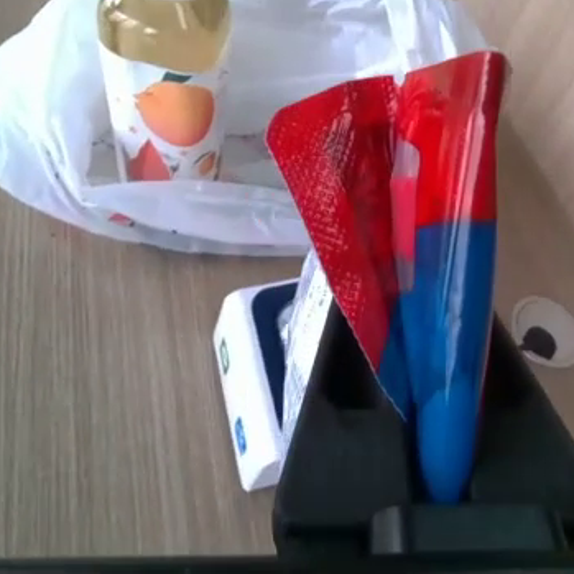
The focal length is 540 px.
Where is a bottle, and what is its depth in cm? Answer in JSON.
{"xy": [165, 23], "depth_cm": 25.6}
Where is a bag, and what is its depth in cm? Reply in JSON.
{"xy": [326, 37], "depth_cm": 44.3}
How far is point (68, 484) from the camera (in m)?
0.258
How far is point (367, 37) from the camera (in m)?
0.421
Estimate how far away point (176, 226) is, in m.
0.295
